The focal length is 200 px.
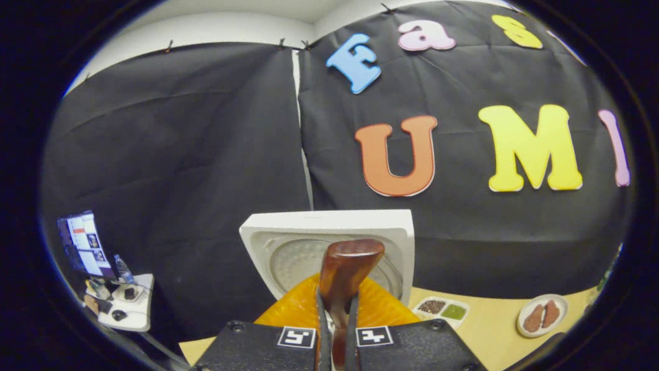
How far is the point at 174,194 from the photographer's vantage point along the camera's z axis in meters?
0.825

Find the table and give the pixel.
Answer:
(494, 334)

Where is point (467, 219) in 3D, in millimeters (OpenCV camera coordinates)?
(428, 115, 503)

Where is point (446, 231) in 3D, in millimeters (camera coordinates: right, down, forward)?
(377, 164, 547)

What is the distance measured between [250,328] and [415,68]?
86.0 centimetres

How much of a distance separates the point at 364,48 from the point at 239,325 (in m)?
1.007

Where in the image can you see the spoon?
(344,272)

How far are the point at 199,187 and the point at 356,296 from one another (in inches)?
38.20

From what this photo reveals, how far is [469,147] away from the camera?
506mm

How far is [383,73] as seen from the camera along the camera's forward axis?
2.219 feet

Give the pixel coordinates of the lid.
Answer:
(283, 247)

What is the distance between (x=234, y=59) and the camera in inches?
30.40

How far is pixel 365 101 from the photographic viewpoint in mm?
741

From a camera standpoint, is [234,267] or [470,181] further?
[234,267]

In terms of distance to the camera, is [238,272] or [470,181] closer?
[470,181]

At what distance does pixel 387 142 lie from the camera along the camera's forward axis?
27.31 inches

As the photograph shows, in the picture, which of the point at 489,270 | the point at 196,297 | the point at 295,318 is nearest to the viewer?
the point at 295,318

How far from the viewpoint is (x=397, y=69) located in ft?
2.076

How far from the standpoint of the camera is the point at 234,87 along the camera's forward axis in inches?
30.94

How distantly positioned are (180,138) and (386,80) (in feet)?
3.415

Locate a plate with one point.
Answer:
[542,316]
